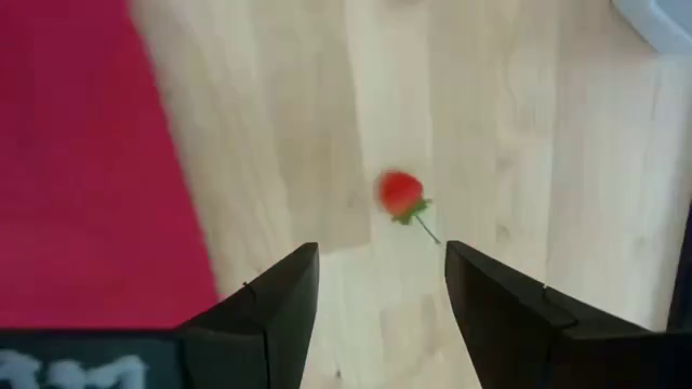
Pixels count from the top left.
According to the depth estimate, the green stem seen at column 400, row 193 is twenty-one centimetres from the camera.
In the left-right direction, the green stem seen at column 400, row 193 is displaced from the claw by two centimetres right.
